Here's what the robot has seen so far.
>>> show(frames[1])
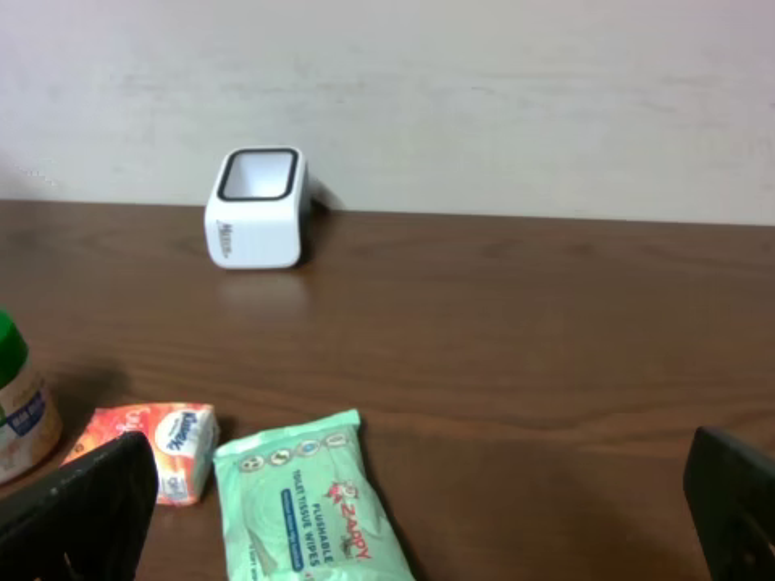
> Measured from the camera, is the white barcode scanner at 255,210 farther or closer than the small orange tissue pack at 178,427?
farther
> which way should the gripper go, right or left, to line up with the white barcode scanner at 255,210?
left
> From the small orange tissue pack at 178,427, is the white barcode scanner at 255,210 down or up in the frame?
up
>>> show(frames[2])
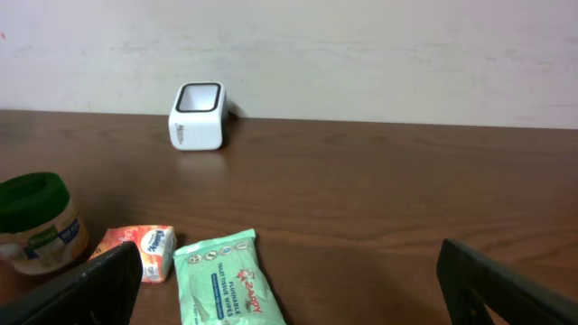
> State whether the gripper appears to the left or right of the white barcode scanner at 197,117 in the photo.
right
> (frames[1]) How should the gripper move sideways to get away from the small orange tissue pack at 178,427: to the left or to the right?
right
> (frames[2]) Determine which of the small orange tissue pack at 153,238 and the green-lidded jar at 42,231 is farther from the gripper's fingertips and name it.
green-lidded jar
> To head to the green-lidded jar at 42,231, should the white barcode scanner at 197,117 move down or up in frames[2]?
down
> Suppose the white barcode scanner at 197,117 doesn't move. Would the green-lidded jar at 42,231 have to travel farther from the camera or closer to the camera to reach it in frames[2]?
farther
